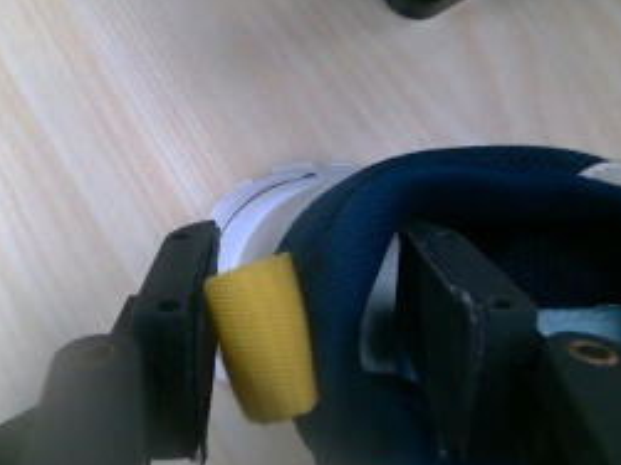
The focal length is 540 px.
Between point (45, 226) and point (90, 401), the object deeper in the scene is point (45, 226).
The estimated depth of point (585, 357) from the camera is 7.0 cm.
In this image, the depth of point (379, 431) is roughly 9.3 cm.
As far as I can tell, point (77, 50) is 18.4 cm from the camera.
The Euclidean distance from point (90, 401) to point (379, 431) measures 5.3 cm.
Point (201, 18) lies at roughly 18.6 cm from the camera.
